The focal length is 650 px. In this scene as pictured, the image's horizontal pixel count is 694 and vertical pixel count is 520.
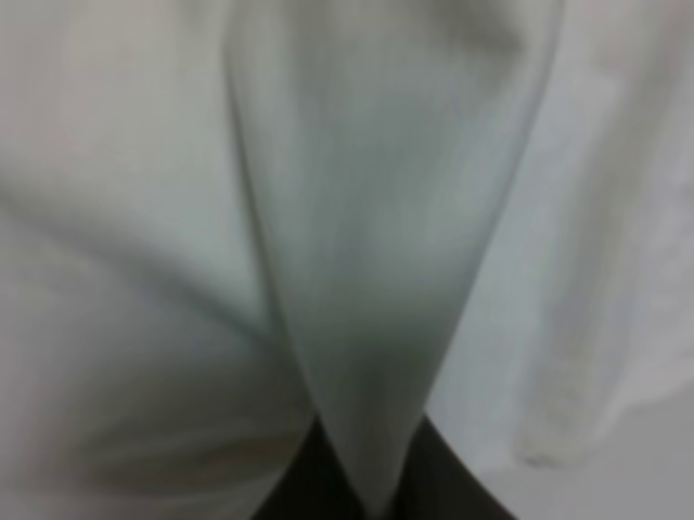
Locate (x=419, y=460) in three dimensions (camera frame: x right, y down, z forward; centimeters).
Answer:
(1.0, 2.6, 8.8)

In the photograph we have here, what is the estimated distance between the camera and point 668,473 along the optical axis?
0.896 ft

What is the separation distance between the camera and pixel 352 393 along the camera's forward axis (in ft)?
0.36

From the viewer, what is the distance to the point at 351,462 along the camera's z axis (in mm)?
89

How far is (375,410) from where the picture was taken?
0.10 m

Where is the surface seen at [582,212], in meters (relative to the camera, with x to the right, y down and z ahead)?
(0.077, -0.017, 0.213)

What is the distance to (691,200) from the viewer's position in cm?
21.5

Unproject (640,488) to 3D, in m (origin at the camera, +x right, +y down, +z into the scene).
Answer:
(0.121, 0.092, 0.271)

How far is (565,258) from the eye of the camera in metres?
0.22

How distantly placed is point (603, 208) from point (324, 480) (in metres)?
0.16

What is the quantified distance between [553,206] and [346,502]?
154 millimetres

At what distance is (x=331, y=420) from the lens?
0.325ft

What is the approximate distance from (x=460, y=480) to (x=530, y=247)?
14.0 centimetres

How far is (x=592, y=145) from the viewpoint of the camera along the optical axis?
207mm

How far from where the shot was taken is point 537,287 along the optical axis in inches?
8.56
